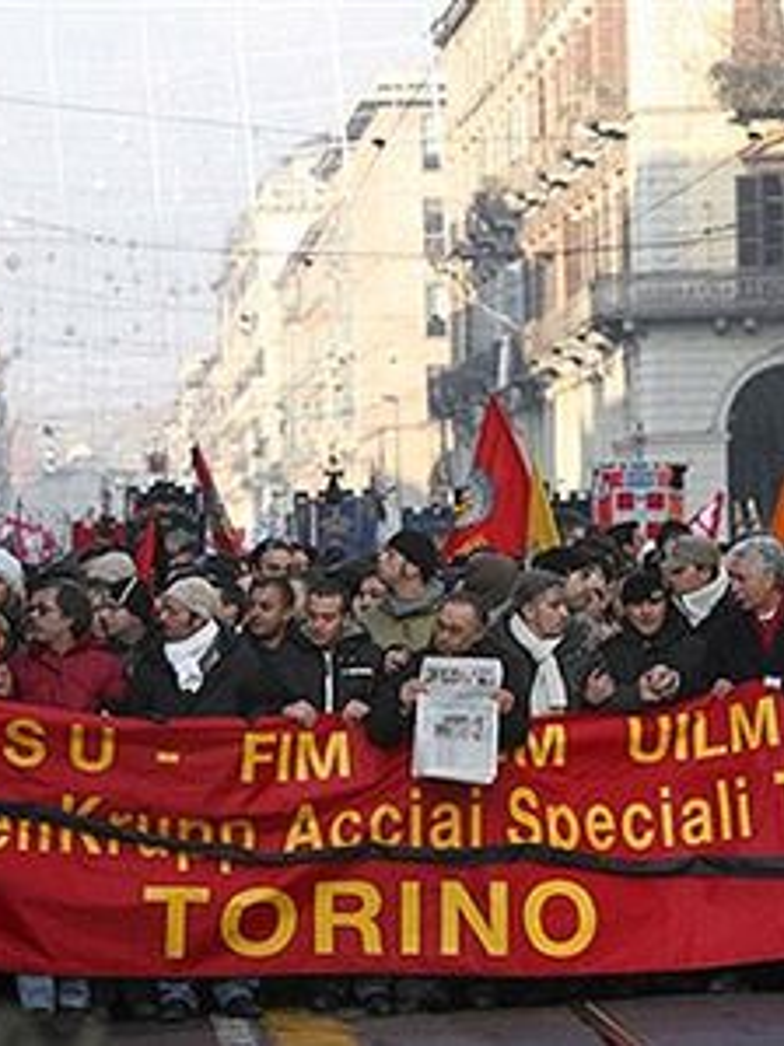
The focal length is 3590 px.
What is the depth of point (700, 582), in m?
13.672
